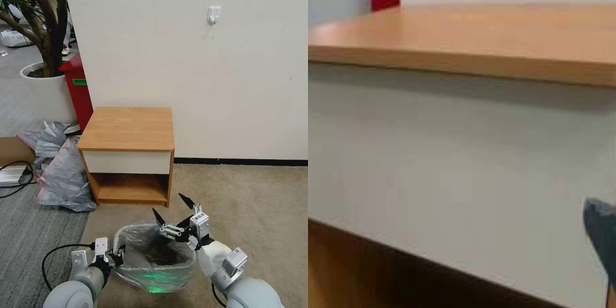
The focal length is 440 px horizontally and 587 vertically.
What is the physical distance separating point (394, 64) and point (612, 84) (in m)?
0.181

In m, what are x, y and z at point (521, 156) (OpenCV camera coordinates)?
(0.049, 0.002, 0.397)

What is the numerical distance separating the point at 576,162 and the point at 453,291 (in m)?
0.467

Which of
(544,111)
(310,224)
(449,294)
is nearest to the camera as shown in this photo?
(544,111)

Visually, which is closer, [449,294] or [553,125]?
[553,125]

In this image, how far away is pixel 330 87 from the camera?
0.464 meters

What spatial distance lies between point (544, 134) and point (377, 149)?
0.573ft

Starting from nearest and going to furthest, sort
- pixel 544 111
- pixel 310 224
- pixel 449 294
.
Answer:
1. pixel 544 111
2. pixel 310 224
3. pixel 449 294

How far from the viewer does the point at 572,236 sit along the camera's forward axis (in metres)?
0.397

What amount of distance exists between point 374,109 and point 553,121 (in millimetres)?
178

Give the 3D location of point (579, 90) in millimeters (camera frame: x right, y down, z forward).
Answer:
(87, -36, 360)

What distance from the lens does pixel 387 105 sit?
1.441 feet

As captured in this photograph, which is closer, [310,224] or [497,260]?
[497,260]

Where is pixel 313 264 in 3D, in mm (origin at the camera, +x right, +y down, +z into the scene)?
(-208, 117, 587)

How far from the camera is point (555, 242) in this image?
406 millimetres

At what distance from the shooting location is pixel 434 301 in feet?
2.523

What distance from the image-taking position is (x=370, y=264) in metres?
0.724

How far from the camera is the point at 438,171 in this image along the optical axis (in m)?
0.438

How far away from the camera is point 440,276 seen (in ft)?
2.715

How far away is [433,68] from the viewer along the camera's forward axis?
0.386 m

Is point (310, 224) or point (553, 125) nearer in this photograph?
point (553, 125)

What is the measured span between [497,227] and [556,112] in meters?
0.103

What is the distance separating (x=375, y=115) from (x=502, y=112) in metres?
0.135
